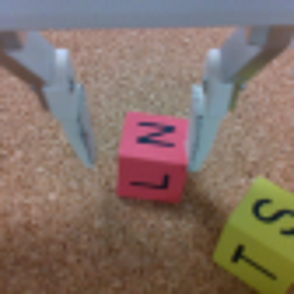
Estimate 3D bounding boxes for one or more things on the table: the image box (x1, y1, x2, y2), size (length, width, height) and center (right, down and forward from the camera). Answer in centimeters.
1. red letter cube: [119, 112, 189, 203], [3.4, 3.1, 3.7], [0.4, 0.7, 19.8] cm

